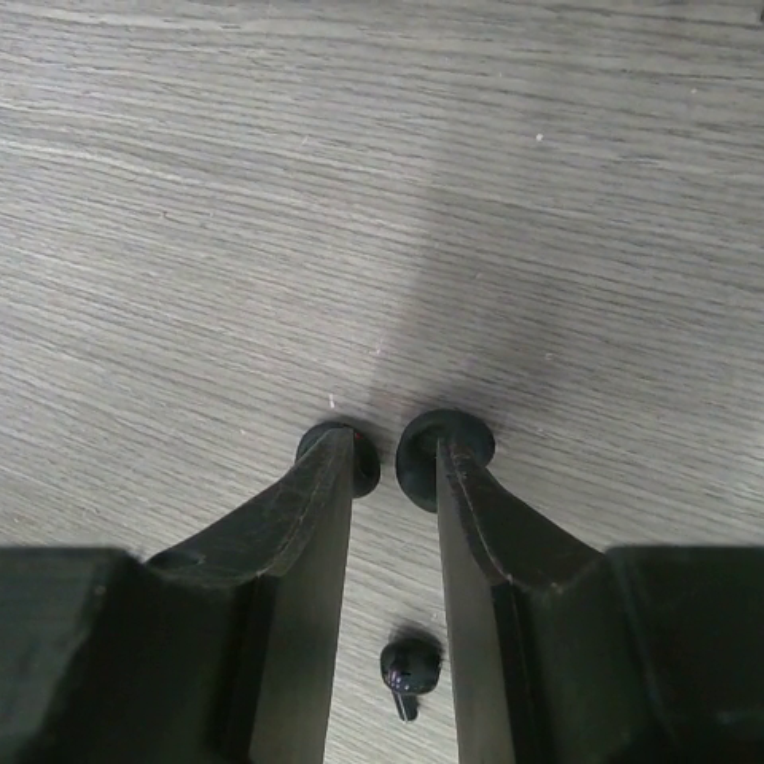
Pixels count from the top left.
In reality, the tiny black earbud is 1.5 cm wide.
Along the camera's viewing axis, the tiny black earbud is 17.8 cm out.
